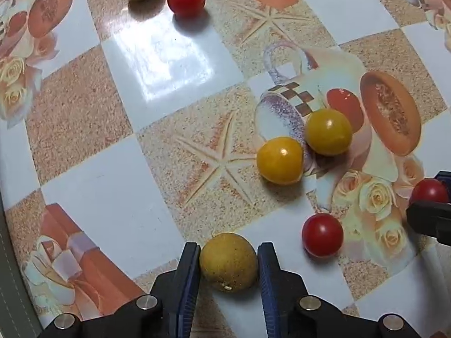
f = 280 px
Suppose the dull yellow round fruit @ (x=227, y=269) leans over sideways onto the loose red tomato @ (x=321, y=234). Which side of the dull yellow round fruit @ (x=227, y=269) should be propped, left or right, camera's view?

Right

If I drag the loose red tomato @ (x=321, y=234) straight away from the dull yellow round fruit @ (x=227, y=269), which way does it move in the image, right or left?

Right

